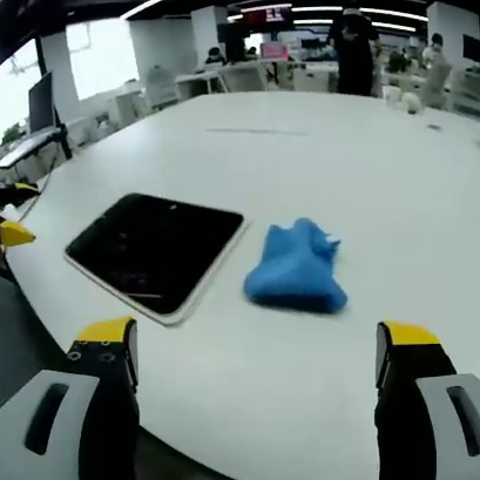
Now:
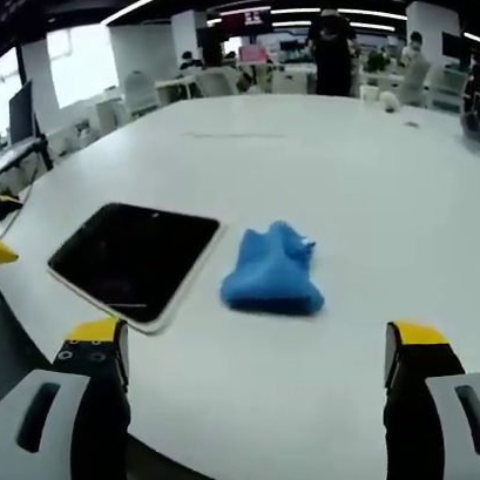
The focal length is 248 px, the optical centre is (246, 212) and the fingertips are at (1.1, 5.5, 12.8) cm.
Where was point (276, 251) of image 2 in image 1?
[301, 248]
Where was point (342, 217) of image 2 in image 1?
[365, 216]
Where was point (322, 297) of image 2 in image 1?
[345, 295]
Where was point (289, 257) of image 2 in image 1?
[313, 254]
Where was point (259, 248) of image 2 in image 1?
[284, 244]
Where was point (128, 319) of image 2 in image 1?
[147, 312]
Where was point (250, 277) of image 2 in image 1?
[273, 273]
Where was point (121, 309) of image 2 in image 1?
[140, 299]
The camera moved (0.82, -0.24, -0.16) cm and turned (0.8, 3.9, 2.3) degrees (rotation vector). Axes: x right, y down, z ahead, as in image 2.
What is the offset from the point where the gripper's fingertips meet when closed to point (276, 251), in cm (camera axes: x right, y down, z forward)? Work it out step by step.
In image 1: (301, 248)
Lens distortion: small
Without the rotation = (301, 248) rotated by (-0.8, -3.9, -2.3) degrees = (285, 249)
Shift in x = 285 − 276 = 9 px, too small to triangulate
Estimated depth ≈ 21.7 cm
Right of the camera = (x − centre x) × depth ÷ focal length = (276 − 246) × 21.7 ÷ 248 = 2.6 cm
Down from the camera = (y − centre y) × depth ÷ focal length = (251 − 212) × 21.7 ÷ 248 = 3.4 cm
From the fingertips = (right, down, depth) − fingertips = (2.6, 3.4, 21.7) − (1.1, 5.5, 12.8) = (1.5, -2.1, 8.9) cm
Would the fingertips close on that exact spot? no
